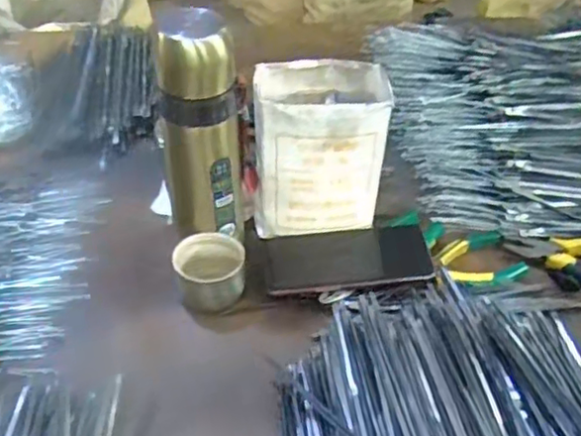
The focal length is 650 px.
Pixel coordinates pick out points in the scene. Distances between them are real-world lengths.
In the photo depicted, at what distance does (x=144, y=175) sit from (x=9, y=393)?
0.293 m

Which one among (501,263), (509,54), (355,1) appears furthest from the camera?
(355,1)

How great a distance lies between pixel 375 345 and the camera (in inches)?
19.43

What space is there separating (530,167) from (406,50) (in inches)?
7.52

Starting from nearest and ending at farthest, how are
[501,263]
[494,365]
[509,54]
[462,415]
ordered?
[462,415] → [494,365] → [501,263] → [509,54]

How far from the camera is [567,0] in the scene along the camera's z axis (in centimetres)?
151.3

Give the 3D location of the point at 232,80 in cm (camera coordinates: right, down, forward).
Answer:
(-4.7, -11.0, 52.0)

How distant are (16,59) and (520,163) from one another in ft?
2.254

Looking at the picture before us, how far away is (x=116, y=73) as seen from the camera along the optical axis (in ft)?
2.616

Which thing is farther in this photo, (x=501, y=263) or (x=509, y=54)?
(x=509, y=54)

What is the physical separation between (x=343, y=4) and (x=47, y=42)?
1.363 meters

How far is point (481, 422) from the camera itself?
1.421 ft

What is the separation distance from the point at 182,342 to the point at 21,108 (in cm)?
39.3

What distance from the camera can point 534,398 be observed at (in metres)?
0.457

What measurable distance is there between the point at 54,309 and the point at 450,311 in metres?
0.337

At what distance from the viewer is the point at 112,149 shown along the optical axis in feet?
2.415

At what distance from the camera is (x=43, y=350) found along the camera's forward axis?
0.532 meters

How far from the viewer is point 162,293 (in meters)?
0.592

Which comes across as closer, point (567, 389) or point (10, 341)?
point (567, 389)

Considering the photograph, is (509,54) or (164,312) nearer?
(164,312)

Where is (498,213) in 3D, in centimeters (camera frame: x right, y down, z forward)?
(20.9, -0.4, 64.7)

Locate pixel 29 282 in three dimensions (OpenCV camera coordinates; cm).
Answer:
(-23.1, 5.7, 57.7)

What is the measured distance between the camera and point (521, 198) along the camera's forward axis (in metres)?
0.647
